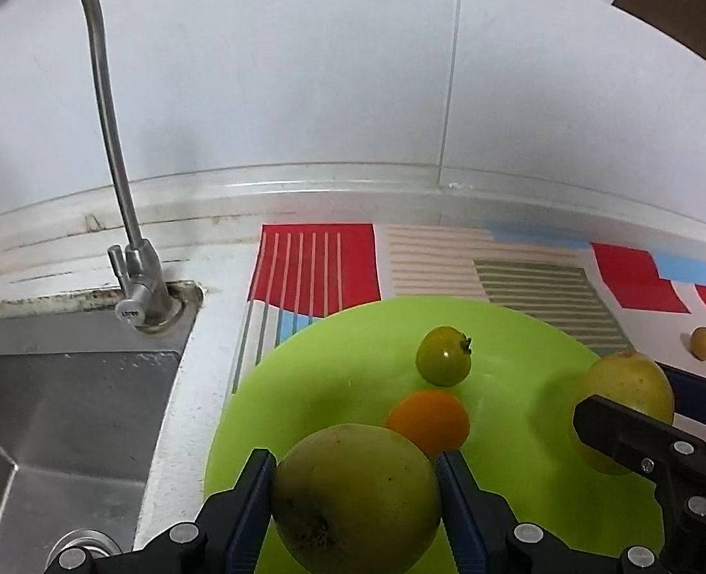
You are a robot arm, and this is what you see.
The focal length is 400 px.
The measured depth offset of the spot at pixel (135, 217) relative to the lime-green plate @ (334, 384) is 4.0 centimetres.
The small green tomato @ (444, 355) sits 18.7 centimetres from the camera.
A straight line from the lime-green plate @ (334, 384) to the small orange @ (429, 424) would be 5.5 centimetres long.
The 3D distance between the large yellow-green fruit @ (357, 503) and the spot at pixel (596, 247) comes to 34.8 centimetres.
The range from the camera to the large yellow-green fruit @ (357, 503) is 8.4 centimetres.
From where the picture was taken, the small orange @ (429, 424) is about 15.0 centimetres away.
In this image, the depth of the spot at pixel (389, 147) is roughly 30.9 centimetres.
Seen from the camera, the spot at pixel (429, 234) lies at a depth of 32.2 centimetres.
